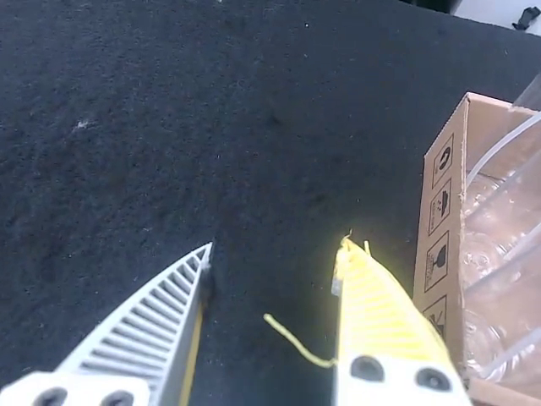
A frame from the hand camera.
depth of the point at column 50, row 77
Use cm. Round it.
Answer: Roughly 25 cm.
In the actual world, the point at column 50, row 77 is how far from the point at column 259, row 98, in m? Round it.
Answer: The distance is about 0.14 m.
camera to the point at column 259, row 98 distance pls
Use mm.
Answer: 265 mm.
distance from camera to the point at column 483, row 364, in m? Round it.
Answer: The depth is 0.17 m.
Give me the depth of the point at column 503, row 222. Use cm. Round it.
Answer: That's 21 cm.
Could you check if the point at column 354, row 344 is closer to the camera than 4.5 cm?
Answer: no
